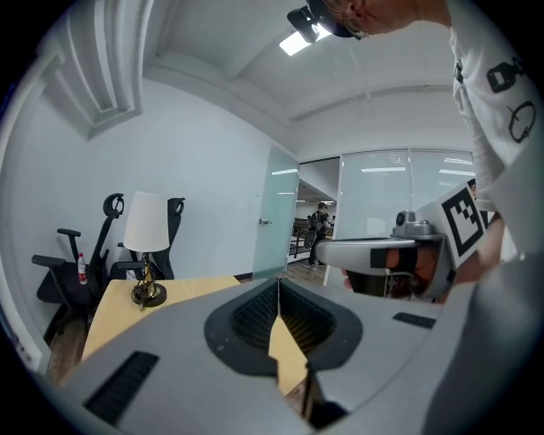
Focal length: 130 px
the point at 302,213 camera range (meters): 3.43
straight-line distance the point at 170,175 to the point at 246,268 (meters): 1.66
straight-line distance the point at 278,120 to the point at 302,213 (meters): 2.34
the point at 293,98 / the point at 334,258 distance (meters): 3.10
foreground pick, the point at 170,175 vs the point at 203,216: point at 170,175
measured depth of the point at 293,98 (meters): 2.04
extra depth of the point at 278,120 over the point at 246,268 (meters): 0.38
